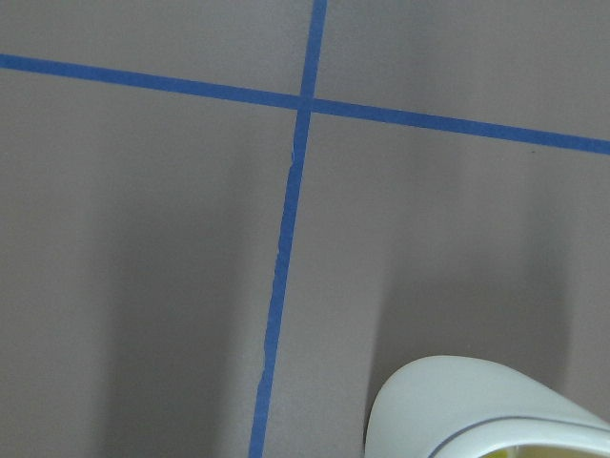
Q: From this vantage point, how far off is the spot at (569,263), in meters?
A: approx. 0.327 m
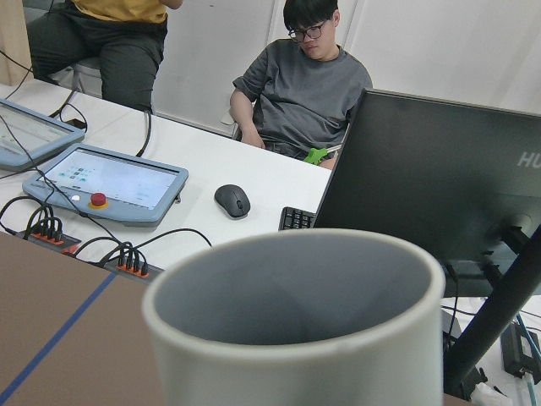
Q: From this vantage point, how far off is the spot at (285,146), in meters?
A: approx. 1.511 m
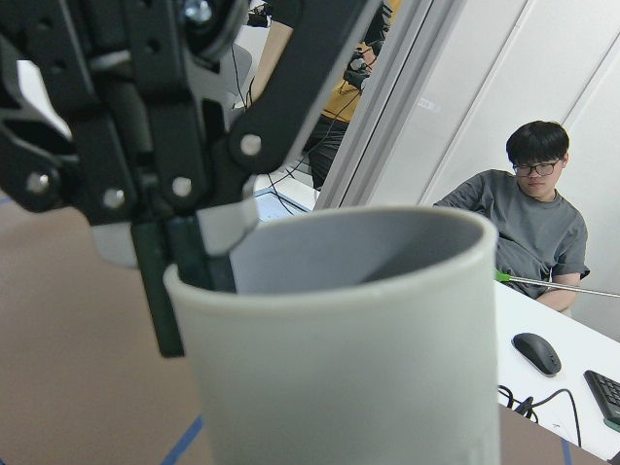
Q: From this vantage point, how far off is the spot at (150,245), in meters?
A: approx. 0.116 m
